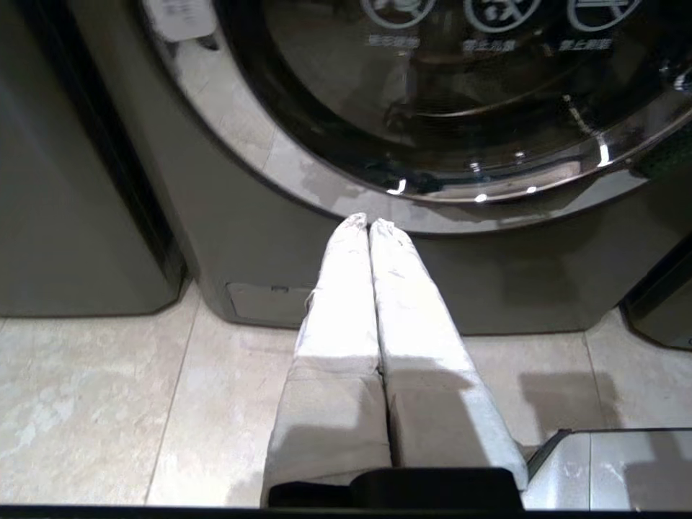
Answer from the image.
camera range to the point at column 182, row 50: 375 mm.
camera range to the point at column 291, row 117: 427 mm.
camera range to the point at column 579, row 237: 571 mm.
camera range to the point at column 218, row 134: 443 mm.
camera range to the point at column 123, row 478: 680 mm.
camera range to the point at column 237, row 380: 762 mm.
